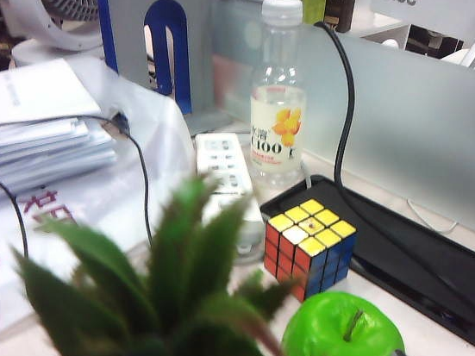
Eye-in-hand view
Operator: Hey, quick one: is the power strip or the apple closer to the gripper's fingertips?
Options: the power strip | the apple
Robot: the apple
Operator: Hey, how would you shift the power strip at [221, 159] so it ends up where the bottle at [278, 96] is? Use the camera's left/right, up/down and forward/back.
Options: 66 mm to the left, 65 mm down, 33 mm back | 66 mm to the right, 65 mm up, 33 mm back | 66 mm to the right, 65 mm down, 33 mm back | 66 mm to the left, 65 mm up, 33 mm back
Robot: 66 mm to the right, 65 mm up, 33 mm back
